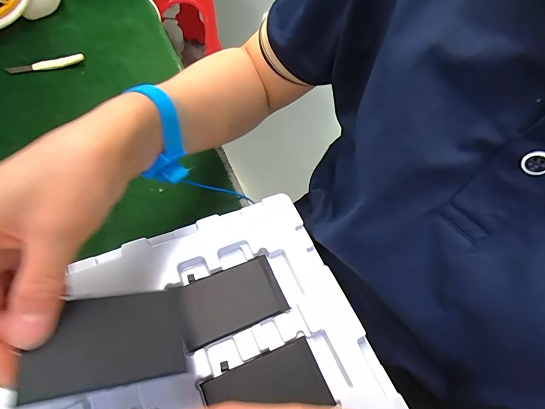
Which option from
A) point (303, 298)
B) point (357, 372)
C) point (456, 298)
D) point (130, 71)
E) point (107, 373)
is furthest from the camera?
point (130, 71)

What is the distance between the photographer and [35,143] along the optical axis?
177mm

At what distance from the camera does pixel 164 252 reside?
279 millimetres

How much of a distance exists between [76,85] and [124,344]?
1.213 ft

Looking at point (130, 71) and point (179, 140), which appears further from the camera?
point (130, 71)

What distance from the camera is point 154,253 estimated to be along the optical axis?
277 mm

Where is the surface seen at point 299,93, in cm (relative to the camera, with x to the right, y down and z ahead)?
(3.0, -12.2, 38.1)

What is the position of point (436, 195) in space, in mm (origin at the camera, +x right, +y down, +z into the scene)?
(92, -5, 196)

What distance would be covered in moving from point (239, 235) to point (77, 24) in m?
0.417

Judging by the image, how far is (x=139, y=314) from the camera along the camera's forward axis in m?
0.195

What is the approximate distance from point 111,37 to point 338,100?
0.360m

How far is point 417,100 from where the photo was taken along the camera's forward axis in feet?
0.610

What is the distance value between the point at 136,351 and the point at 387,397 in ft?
0.561

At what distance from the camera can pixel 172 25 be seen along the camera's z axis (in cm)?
159.8

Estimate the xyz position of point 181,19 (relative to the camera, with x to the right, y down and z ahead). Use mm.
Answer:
(-422, -859, 1604)

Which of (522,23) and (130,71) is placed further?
(130,71)

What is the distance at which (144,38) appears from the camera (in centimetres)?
48.2

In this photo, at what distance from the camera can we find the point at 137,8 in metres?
0.522

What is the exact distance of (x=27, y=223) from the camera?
0.531 ft

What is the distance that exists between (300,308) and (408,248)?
0.326 ft

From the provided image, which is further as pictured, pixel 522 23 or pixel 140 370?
pixel 140 370

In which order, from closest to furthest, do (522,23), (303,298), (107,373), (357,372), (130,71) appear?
(522,23) < (107,373) < (357,372) < (303,298) < (130,71)

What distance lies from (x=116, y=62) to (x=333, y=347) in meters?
0.437
